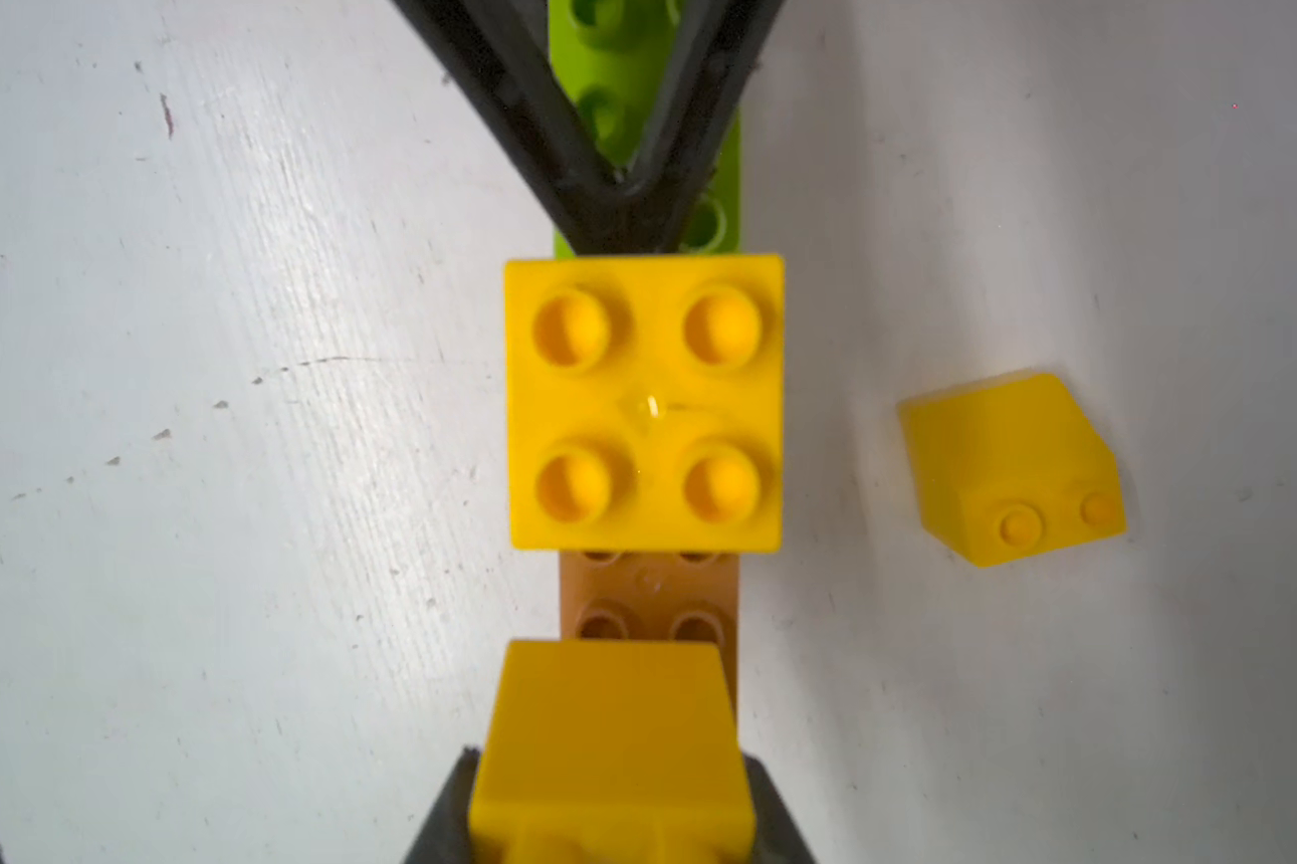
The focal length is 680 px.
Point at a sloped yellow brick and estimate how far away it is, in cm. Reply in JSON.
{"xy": [612, 718], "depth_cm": 8.5}
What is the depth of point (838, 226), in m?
0.17
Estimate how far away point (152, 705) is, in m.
0.19
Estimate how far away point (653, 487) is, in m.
0.08
